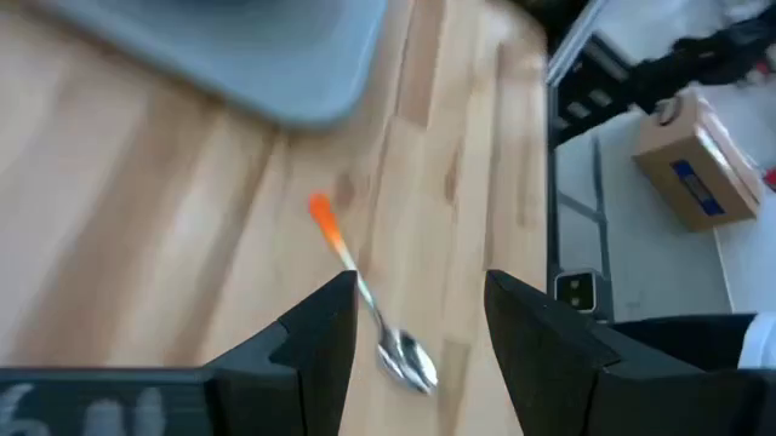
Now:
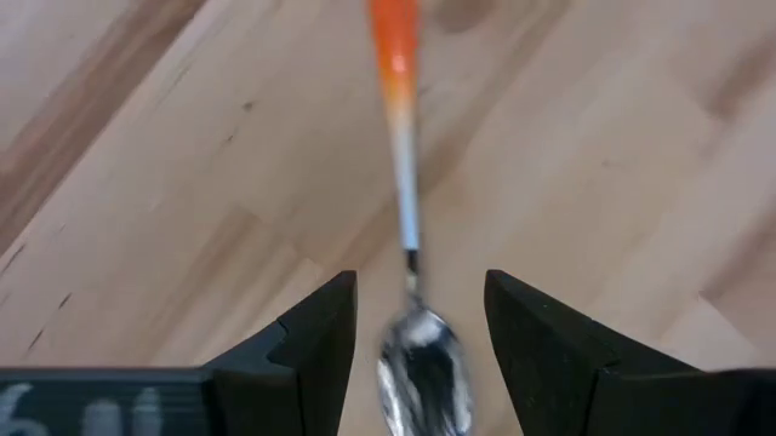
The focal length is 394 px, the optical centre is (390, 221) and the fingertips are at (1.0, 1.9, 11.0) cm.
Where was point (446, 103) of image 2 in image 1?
[356, 238]
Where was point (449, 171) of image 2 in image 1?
[369, 266]
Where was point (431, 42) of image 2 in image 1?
[339, 217]
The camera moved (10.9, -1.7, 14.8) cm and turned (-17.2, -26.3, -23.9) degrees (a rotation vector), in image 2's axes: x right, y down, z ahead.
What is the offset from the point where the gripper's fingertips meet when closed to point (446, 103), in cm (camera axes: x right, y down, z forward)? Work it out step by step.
Match in image 1: (356, 238)
Lens distortion: small
Corrected for the turn = (356, 238) rotated by (17.2, 26.3, 23.9) degrees = (564, 140)
Shift in x = 564 - 446 = 118 px
Pixels from centre = 564 - 390 = 174 px
Depth = (focal length · move right - pixels from centre · move ahead) / shift = (394 · 10.9 - 174 · 14.8) / 118 = (4294.6 - 2575.2) / 118 = 1719.4 / 118 = 14.6 cm
Right of the camera = (x - centre x) · depth / focal length = (446 - 390) · 14.6 / 394 = 2.1 cm
Down from the camera = (y - centre y) · depth / focal length = (103 - 221) · 14.6 / 394 = -4.4 cm
From the fingertips = (right, down, depth) - fingertips = (2.1, -4.4, 14.6) - (1.0, 1.9, 11.0) = (1.1, -6.3, 3.6) cm
Would closing now pinch that exact spot? no
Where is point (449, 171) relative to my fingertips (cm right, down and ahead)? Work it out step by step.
Match in image 1: (369, 266)
Lens distortion: small
Corrected for the turn = (369, 266) rotated by (17.2, 26.3, 23.9) degrees = (564, 174)
Shift in x = 564 - 449 = 115 px
Pixels from centre = 564 - 390 = 174 px
Depth = (focal length · move right - pixels from centre · move ahead) / shift = (394 · 10.9 - 174 · 14.8) / 115 = (4294.6 - 2575.2) / 115 = 1719.4 / 115 = 15.0 cm
Right of the camera = (x - centre x) · depth / focal length = (449 - 390) · 15.0 / 394 = 2.2 cm
Down from the camera = (y - centre y) · depth / focal length = (171 - 221) · 15.0 / 394 = -1.9 cm
From the fingertips = (right, down, depth) - fingertips = (2.2, -1.9, 15.0) - (1.0, 1.9, 11.0) = (1.2, -3.8, 4.0) cm
Would closing now pinch that exact spot? no
